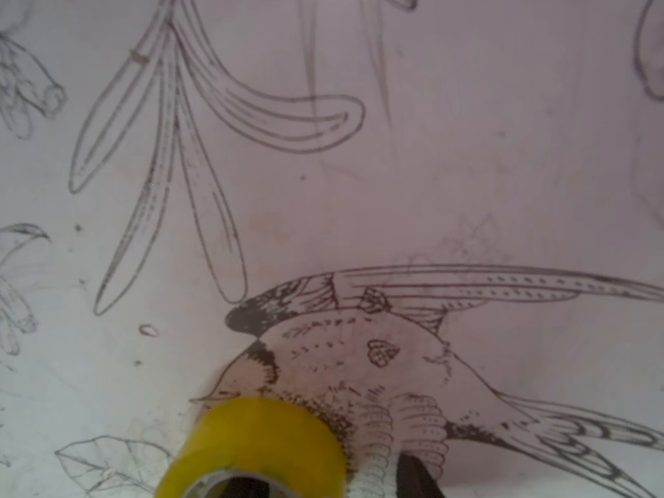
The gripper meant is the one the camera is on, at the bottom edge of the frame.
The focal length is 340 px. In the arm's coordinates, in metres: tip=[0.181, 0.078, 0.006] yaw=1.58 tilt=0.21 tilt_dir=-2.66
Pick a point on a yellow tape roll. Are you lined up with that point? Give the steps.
Yellow tape roll: pixel (262, 439)
Where the gripper would land: (333, 480)
Offset right in the image ≈ -0.016 m
Offset up in the image ≈ 0.019 m
Image right, in the arm's axes = (cos(yaw), sin(yaw)) = (cos(1.58), sin(1.58)) = (-0.009, 1.000)
Image up, in the arm's axes = (-sin(yaw), cos(yaw)) = (-1.000, -0.009)
Move = offset right × image right + offset up × image up = -0.016 × (-0.009, 1.000) + 0.019 × (-1.000, -0.009) = (-0.019, -0.016) m
New position = tip + move = (0.181, 0.078) + (-0.019, -0.016) = (0.162, 0.062) m
Distance to move = √((-0.019)² + (-0.016)²) = 0.025 m
Lined up (within 0.02 m)? 0.025 ≥ 0.02, so no
